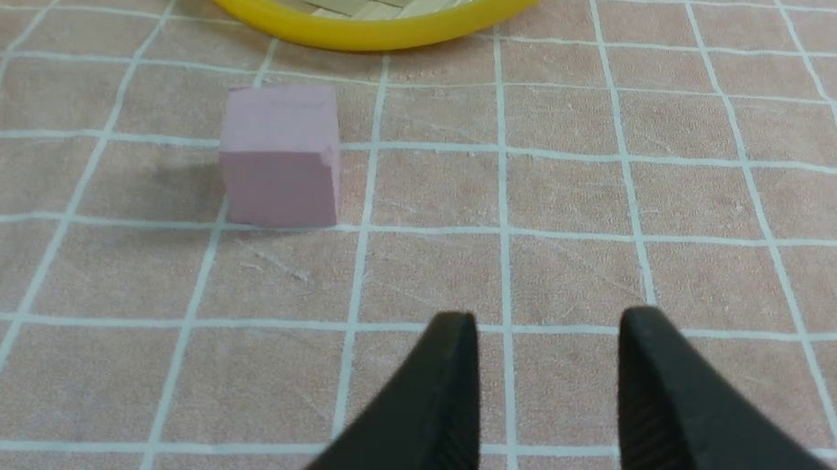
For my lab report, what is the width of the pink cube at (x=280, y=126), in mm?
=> 36 mm
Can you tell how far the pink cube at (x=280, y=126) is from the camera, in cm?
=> 26.4 cm
